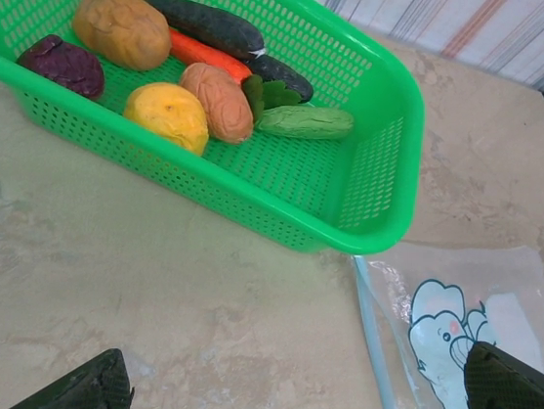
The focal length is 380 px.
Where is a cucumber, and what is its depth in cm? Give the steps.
Pixel: (286, 121)
Edge pixels: (304, 138), (306, 107)
Size in pixels = √((306 − 304)² + (138 − 107)²) = 31 px
Actual size ≈ 3.4 cm
Distance = focal length × actual size / size in pixels = 380 × 3.4 / 31 = 41.7 cm
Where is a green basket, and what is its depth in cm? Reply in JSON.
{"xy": [312, 195], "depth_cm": 41.4}
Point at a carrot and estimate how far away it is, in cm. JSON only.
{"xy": [190, 51], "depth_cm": 39.3}
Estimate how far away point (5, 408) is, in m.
0.24
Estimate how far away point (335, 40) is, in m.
0.41
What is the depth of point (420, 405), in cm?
36.6
